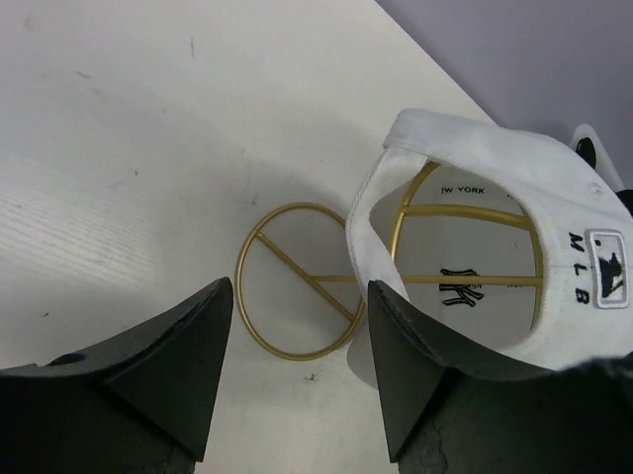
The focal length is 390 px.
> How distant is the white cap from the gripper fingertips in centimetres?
The white cap is located 9.4 cm from the end effector's fingertips.
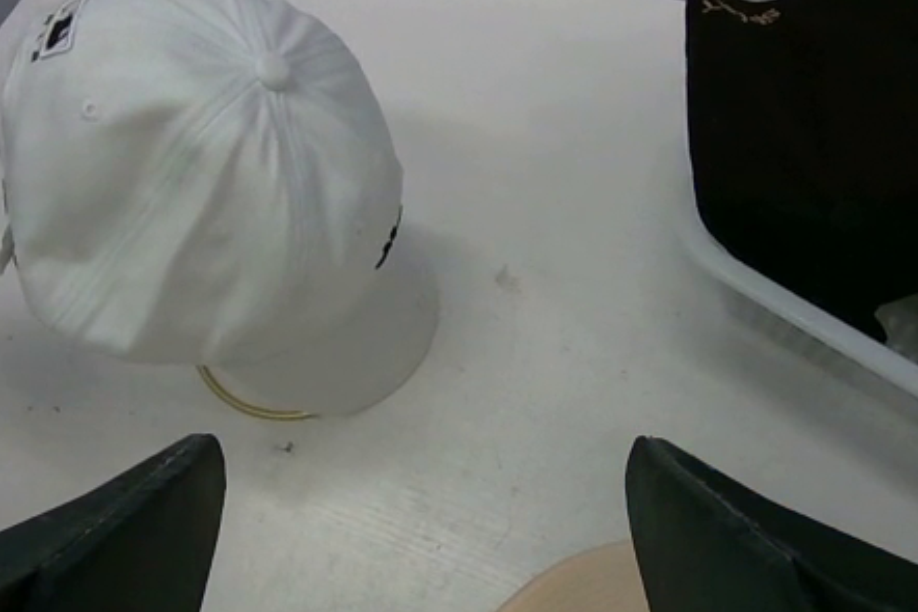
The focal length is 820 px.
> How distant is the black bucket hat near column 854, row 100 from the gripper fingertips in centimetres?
The black bucket hat near column 854, row 100 is located 32.4 cm from the end effector's fingertips.
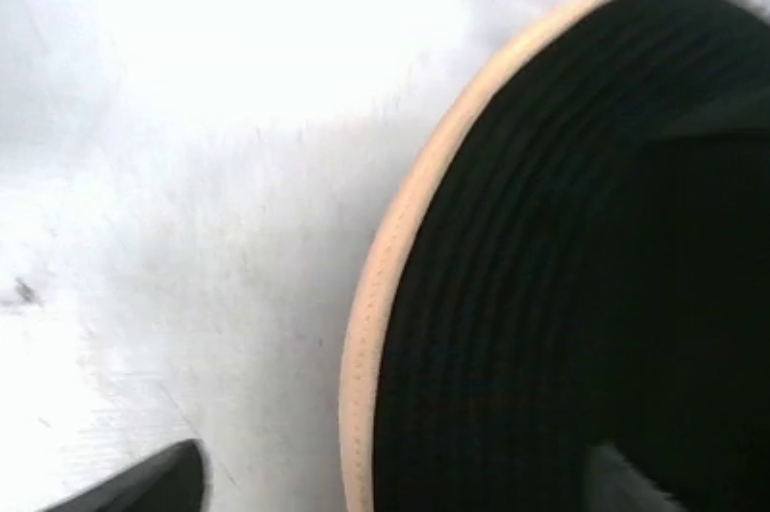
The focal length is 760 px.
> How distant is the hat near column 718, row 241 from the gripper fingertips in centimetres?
The hat near column 718, row 241 is located 8.8 cm from the end effector's fingertips.
